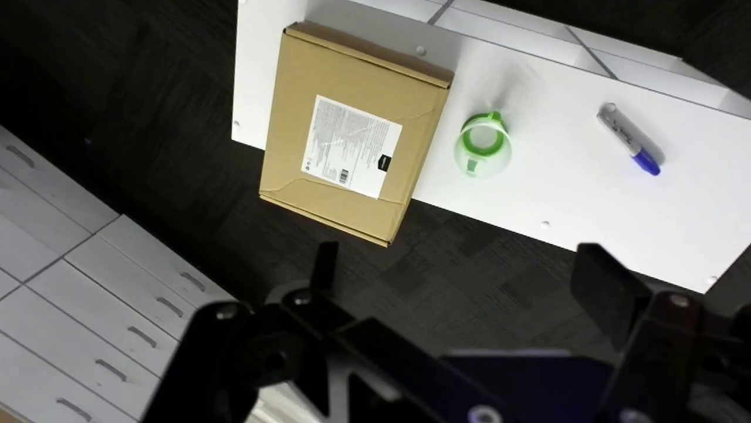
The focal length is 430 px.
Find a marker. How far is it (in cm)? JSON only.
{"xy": [631, 143], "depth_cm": 64.8}
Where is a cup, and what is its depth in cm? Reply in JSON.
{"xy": [483, 156], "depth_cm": 72.1}
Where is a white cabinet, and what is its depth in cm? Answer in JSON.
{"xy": [557, 183], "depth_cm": 72.5}
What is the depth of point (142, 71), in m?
1.51
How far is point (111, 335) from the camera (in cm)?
149.8
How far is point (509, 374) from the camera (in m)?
0.09
